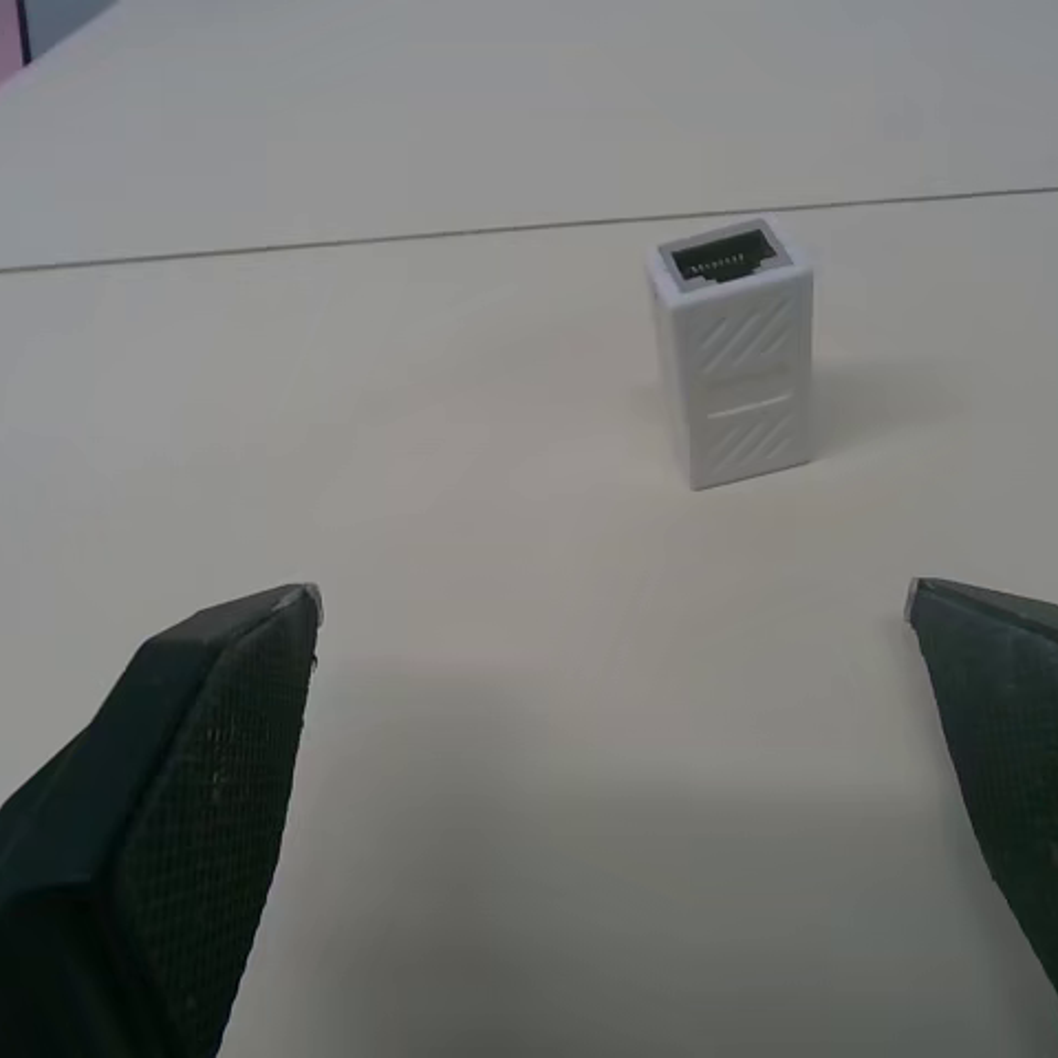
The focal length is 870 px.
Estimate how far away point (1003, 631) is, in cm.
8.1
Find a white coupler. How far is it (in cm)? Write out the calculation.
Location: (737, 351)
Edges: (721, 228), (770, 472)
Apparent size = √((770 − 721)² + (472 − 228)²) = 249 px
Physical size ≈ 4.1 cm
Depth = focal length × physical size / apparent size = 870 × 4.1 / 249 = 14.3 cm
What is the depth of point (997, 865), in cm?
8.1
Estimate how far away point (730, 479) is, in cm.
15.0
